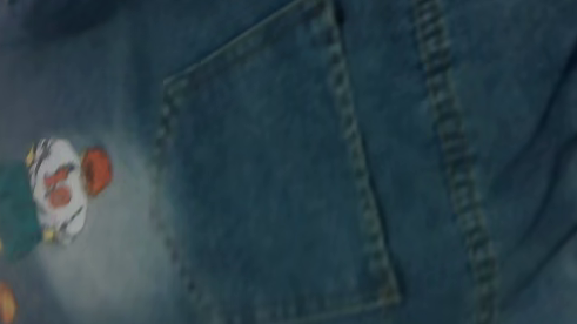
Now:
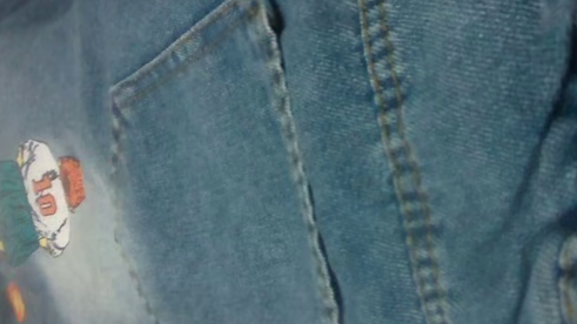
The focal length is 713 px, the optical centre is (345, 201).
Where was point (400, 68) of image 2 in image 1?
[448, 42]
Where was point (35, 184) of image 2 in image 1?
[47, 179]
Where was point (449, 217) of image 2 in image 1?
[484, 146]
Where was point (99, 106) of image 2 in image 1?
[146, 98]
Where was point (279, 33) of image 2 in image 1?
[341, 24]
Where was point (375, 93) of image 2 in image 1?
[425, 63]
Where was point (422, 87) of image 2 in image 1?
[467, 53]
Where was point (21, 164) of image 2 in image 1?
[31, 163]
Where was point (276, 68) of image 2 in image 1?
[336, 51]
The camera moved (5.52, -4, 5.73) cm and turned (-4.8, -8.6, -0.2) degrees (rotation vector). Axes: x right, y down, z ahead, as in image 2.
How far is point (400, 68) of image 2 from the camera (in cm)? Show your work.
In image 1: (448, 42)
Lens distortion: small
Corrected for the turn = (448, 42) rotated by (4.8, 8.6, 0.2) degrees = (565, -28)
Disparity in x = 565 − 400 = 165 px
Pixels from centre = 565 − 345 = 220 px
Depth = (focal length × move right − pixels from centre × move ahead) / disparity = (713 × 5.52 − 220 × 5.73) / 165 = (3935.76 − 1260.6) / 165 = 2675.16 / 165 = 16.2 cm
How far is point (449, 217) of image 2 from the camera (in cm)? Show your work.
In image 1: (484, 146)
Lens distortion: small
Corrected for the turn = (484, 146) rotated by (4.8, 8.6, 0.2) degrees = (602, 82)
Disparity in x = 602 − 449 = 153 px
Pixels from centre = 602 − 345 = 257 px
Depth = (focal length × move right − pixels from centre × move ahead) / disparity = (713 × 5.52 − 257 × 5.73) / 153 = (3935.76 − 1472.61) / 153 = 2463.15 / 153 = 16.1 cm
